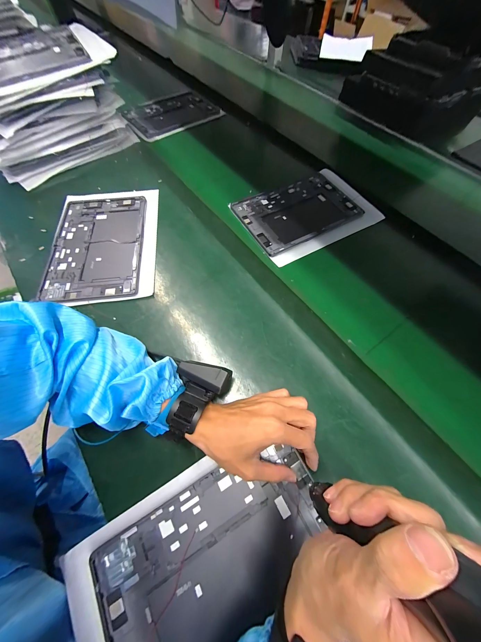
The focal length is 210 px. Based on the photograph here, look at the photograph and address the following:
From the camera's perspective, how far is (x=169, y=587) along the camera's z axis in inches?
8.73

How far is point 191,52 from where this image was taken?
1.042m

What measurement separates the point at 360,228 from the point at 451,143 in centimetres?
80.5

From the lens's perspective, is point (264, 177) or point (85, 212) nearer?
point (85, 212)

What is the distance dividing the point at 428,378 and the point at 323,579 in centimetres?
30.8

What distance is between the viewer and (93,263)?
1.294 ft

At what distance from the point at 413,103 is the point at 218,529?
43.72 inches

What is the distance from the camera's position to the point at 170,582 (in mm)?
223

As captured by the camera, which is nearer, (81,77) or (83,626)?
(83,626)

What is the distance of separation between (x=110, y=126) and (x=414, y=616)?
2.769 feet

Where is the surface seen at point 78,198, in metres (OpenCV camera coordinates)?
(-0.360, -0.272, 0.466)

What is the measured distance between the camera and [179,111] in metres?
0.662

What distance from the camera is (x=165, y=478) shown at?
263mm

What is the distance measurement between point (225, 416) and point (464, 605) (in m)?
0.195

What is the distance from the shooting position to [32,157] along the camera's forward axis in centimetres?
47.6

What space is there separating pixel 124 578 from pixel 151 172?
0.708m

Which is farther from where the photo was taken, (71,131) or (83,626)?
(71,131)

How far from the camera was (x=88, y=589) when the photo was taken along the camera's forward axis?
222 mm

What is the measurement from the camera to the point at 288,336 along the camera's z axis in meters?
0.336

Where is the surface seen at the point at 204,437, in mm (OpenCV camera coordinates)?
(-41, 131, 237)

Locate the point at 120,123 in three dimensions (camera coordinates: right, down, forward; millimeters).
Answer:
(-293, -480, 511)

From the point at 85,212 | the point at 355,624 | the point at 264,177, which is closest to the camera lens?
the point at 355,624

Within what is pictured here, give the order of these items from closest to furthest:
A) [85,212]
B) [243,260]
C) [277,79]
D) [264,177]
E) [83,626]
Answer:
1. [83,626]
2. [243,260]
3. [85,212]
4. [264,177]
5. [277,79]
